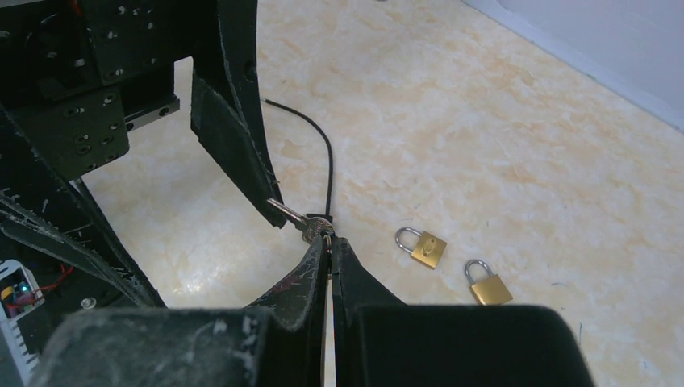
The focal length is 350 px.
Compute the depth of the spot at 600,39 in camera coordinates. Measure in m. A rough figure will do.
0.56 m.
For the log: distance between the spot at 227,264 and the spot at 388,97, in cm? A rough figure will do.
34 cm.
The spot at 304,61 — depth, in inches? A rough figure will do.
23 in.
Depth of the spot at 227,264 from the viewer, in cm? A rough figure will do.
41 cm.
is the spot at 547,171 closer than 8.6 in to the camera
No.
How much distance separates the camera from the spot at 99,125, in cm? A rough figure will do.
15 cm.
